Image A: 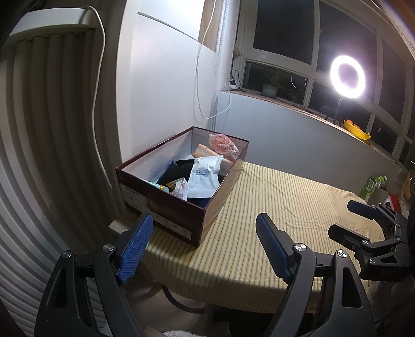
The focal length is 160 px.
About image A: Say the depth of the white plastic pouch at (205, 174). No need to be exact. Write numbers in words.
Thirty-five centimetres
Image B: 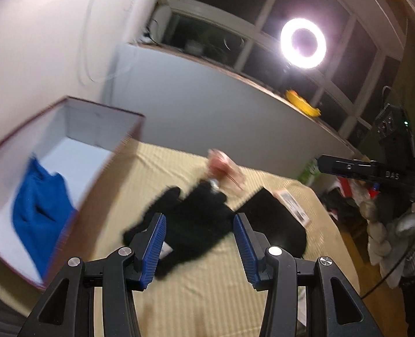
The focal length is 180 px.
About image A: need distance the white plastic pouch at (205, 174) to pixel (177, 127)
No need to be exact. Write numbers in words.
Twenty-two centimetres
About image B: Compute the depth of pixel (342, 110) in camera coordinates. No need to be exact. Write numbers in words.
One hundred sixty centimetres
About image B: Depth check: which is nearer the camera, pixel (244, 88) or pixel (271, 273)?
Pixel (271, 273)
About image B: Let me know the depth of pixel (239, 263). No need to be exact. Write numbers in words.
Twenty-six centimetres
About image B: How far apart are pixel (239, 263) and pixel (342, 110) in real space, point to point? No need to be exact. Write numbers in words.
Two hundred twenty-three centimetres
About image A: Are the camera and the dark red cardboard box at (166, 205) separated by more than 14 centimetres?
Yes
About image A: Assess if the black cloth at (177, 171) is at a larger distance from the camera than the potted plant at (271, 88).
No
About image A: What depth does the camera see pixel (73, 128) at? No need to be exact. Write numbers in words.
Twenty-four centimetres
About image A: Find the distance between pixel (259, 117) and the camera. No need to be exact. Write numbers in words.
Seventy-six centimetres
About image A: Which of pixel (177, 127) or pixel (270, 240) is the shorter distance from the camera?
Pixel (270, 240)
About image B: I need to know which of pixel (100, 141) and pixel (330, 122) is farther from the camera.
Pixel (330, 122)
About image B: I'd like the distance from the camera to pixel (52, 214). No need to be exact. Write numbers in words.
Sixteen centimetres
